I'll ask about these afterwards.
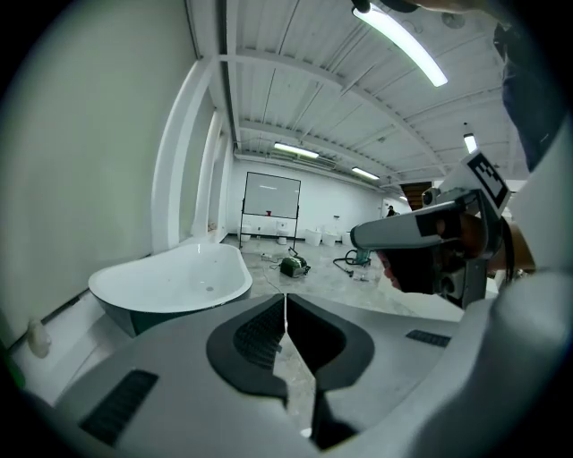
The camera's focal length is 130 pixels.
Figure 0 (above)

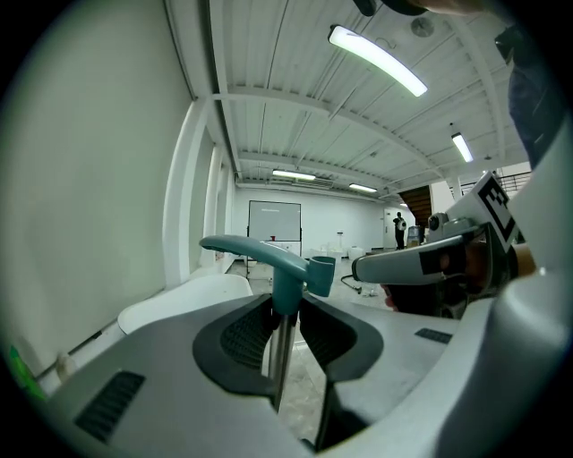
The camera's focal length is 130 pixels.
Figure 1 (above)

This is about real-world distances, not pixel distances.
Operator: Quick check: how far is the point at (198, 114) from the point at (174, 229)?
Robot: ~1.29 m.
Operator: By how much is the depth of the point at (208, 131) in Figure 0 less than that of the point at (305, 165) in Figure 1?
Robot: 1.57 m.
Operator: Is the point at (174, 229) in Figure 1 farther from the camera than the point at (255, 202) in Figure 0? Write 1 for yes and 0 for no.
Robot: 0
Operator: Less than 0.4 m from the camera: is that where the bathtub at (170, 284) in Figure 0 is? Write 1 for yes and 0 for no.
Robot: 0
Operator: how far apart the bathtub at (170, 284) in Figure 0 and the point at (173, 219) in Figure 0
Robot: ~0.58 m.
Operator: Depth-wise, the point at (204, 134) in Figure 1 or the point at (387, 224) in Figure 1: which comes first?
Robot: The point at (204, 134) in Figure 1.
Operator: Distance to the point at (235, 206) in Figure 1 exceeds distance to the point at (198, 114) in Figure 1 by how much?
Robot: ~3.28 m.
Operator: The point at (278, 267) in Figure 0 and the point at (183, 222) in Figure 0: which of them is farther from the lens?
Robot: The point at (278, 267) in Figure 0.
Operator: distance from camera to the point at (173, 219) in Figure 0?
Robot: ~1.05 m.
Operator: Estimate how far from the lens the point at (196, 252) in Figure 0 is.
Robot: ~1.22 m.
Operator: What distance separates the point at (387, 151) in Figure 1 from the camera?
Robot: ~2.48 m.
